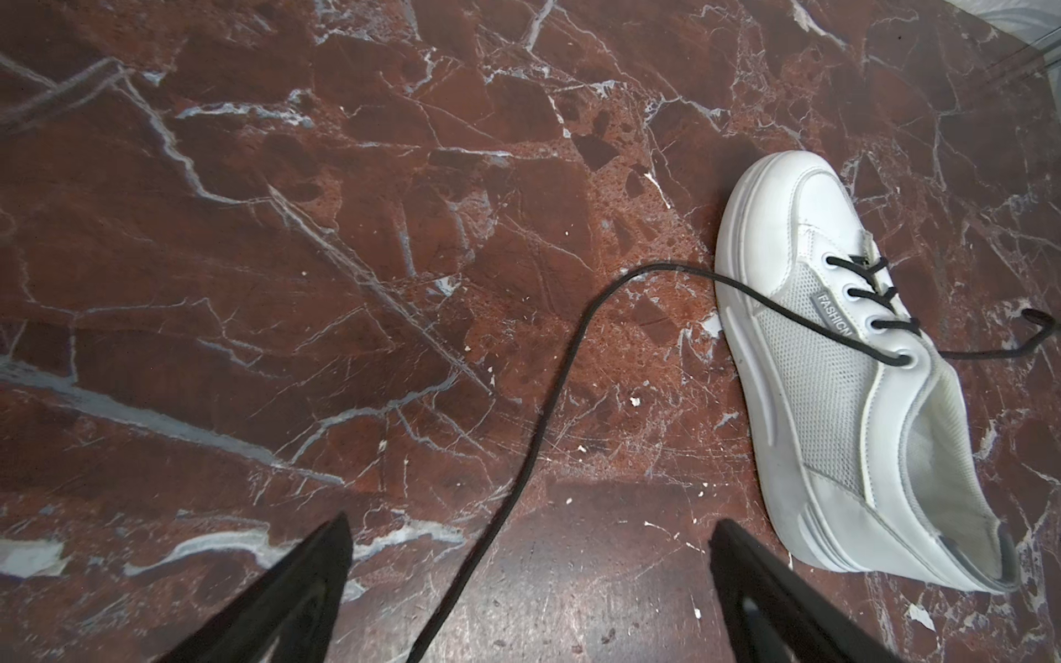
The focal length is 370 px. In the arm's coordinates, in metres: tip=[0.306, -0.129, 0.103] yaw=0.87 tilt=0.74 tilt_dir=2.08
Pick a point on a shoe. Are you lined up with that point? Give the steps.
Shoe: at (875, 500)
Where the gripper would land if lowered vertically: (464, 483)
Gap right in the image ≈ 0.191 m
Gap up in the image ≈ -0.009 m
Image right, in the arm's axes = (cos(yaw), sin(yaw)) = (cos(0.87), sin(0.87)) = (0.645, 0.764)
Image up, in the arm's axes = (-sin(yaw), cos(yaw)) = (-0.764, 0.645)
Move = gap right × image right + gap up × image up = 0.191 × (0.645, 0.764) + (-0.009) × (-0.764, 0.645) = (0.130, 0.140) m
Target = tip + move = (0.306, -0.129) + (0.130, 0.140) = (0.436, 0.011) m
Distance to move = √(0.130² + 0.140²) = 0.191 m
Lined up (within 0.02 m)? 0.191 ≥ 0.02, so no
